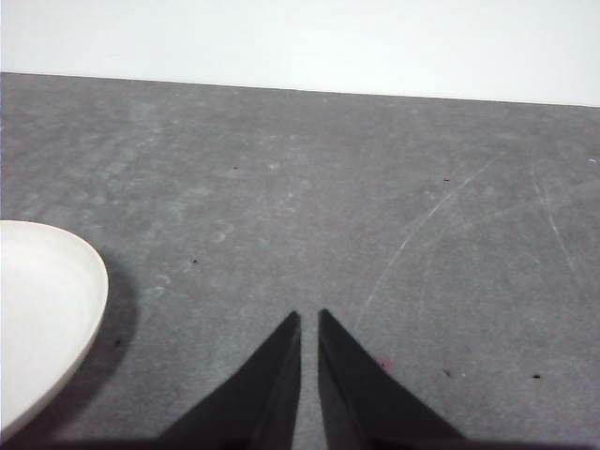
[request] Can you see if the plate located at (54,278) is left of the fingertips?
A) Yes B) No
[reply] A
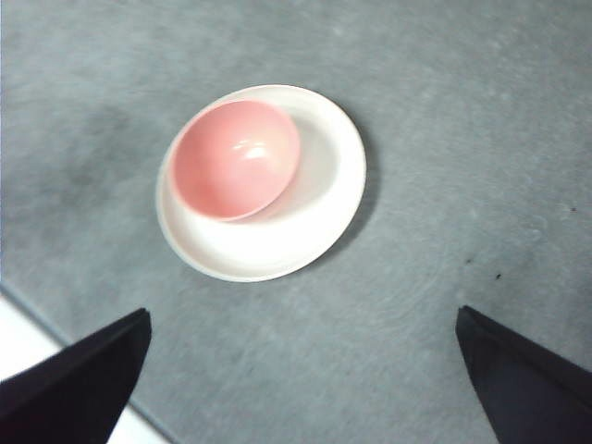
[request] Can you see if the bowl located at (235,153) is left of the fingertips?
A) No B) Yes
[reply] B
